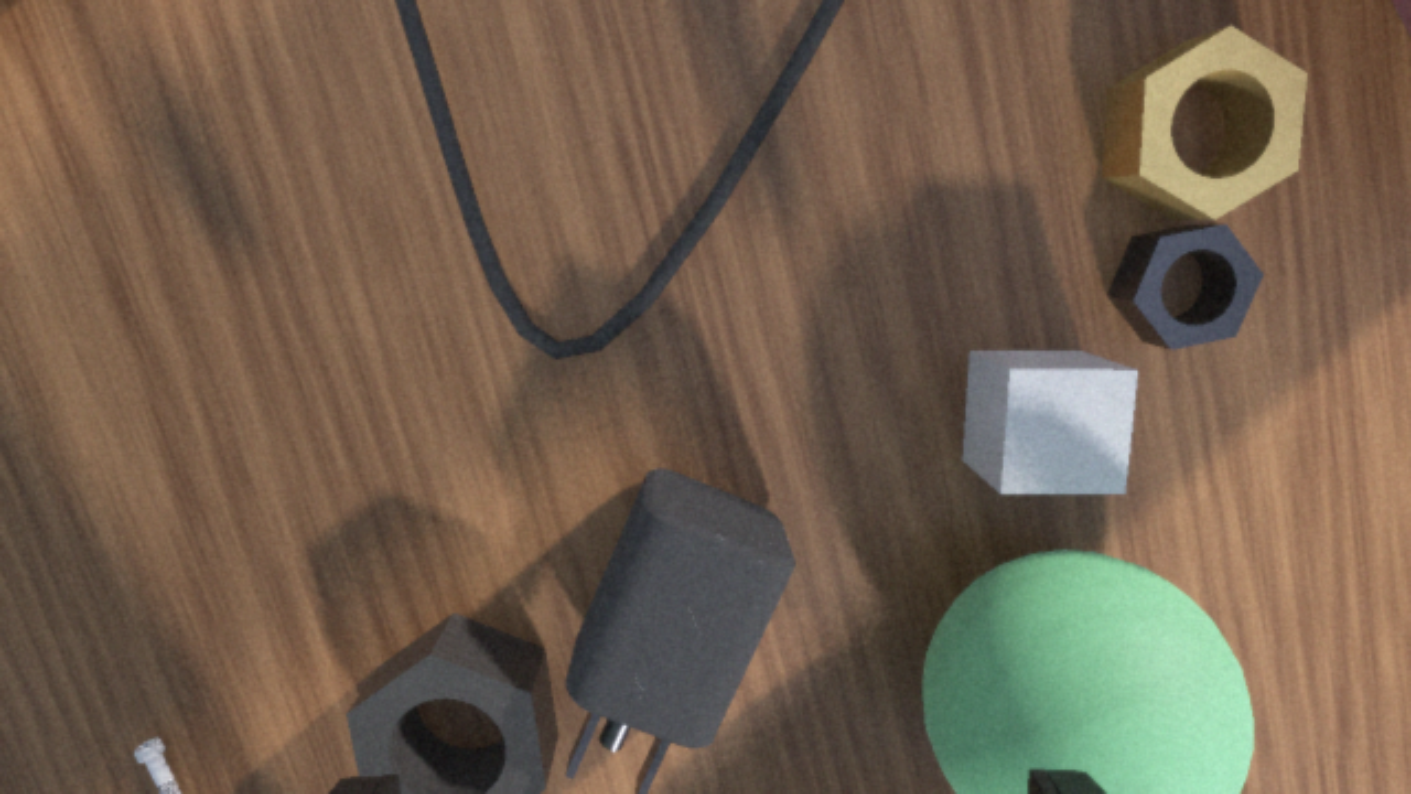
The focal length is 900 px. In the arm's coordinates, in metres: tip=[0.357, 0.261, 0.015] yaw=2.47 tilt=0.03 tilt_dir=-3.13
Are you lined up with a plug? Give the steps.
Plug: at (675, 618)
Where the gripper would land: (708, 697)
Offset right in the image ≈ -0.006 m
Offset up in the image ≈ 0.013 m
Image right, in the arm's axes = (cos(yaw), sin(yaw)) = (cos(2.47), sin(2.47)) = (-0.783, 0.622)
Image up, in the arm's axes = (-sin(yaw), cos(yaw)) = (-0.622, -0.783)
Move = offset right * image right + offset up * image up = -0.006 * (-0.783, 0.622) + 0.013 * (-0.622, -0.783) = (-0.003, -0.014) m
Goal = tip + move = (0.357, 0.261) + (-0.003, -0.014) = (0.354, 0.247) m
Length of the move = sqrt((-0.003)^2 + (-0.014)^2) = 0.014 m
Lined up (within 0.02 m)? 0.014 < 0.02, so yes
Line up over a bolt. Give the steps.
Bolt: at (157, 766)
Where the gripper would land: (708, 697)
Offset right in the image ≈ -0.105 m
Offset up in the image ≈ -0.026 m
Image right, in the arm's axes = (cos(yaw), sin(yaw)) = (cos(2.47), sin(2.47)) = (-0.783, 0.622)
Image up, in the arm's axes = (-sin(yaw), cos(yaw)) = (-0.622, -0.783)
Move = offset right * image right + offset up * image up = -0.105 * (-0.783, 0.622) + (-0.026) * (-0.622, -0.783) = (0.098, -0.045) m
Goal = tip + move = (0.357, 0.261) + (0.098, -0.045) = (0.455, 0.216) m
Length of the move = sqrt(0.098^2 + (-0.045)^2) = 0.108 m
Already lined up (within 0.02 m)? 0.108 >= 0.02, so no
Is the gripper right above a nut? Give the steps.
Nut: at (477, 678)
Where the gripper would land: (708, 697)
Offset right in the image ≈ -0.040 m
Offset up in the image ≈ -0.001 m
Image right, in the arm's axes = (cos(yaw), sin(yaw)) = (cos(2.47), sin(2.47)) = (-0.783, 0.622)
Image up, in the arm's axes = (-sin(yaw), cos(yaw)) = (-0.622, -0.783)
Move = offset right * image right + offset up * image up = -0.040 * (-0.783, 0.622) + (-0.001) * (-0.622, -0.783) = (0.032, -0.024) m
Goal = tip + move = (0.357, 0.261) + (0.032, -0.024) = (0.389, 0.237) m
Length of the move = sqrt(0.032^2 + (-0.024)^2) = 0.040 m
Lined up (within 0.02 m)? 0.040 >= 0.02, so no
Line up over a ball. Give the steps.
Ball: at (1085, 682)
Where the gripper would land: (708, 697)
Offset right in the image ≈ 0.053 m
Offset up in the image ≈ 0.011 m
Image right, in the arm's axes = (cos(yaw), sin(yaw)) = (cos(2.47), sin(2.47)) = (-0.783, 0.622)
Image up, in the arm's axes = (-sin(yaw), cos(yaw)) = (-0.622, -0.783)
Move = offset right * image right + offset up * image up = 0.053 * (-0.783, 0.622) + 0.011 * (-0.622, -0.783) = (-0.048, 0.024) m
Goal = tip + move = (0.357, 0.261) + (-0.048, 0.024) = (0.309, 0.285) m
Length of the move = sqrt((-0.048)^2 + 0.024^2) = 0.054 m
Already lined up (within 0.02 m)? 0.054 >= 0.02, so no
